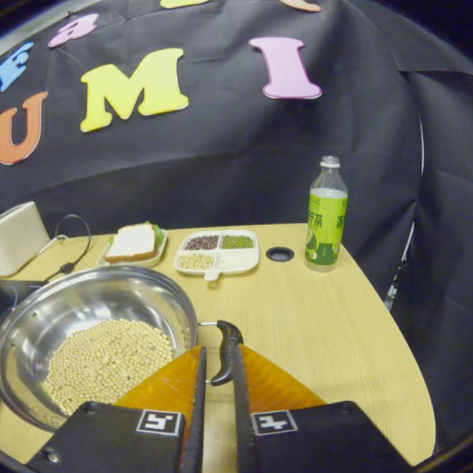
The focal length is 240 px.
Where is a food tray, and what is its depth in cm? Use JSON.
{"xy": [233, 260], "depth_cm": 43.5}
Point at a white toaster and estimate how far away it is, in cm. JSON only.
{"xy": [15, 242], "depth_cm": 48.3}
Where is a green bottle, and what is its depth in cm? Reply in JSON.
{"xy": [328, 188], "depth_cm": 31.5}
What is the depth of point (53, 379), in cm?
20.6
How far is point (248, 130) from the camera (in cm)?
57.1
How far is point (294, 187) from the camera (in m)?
0.650
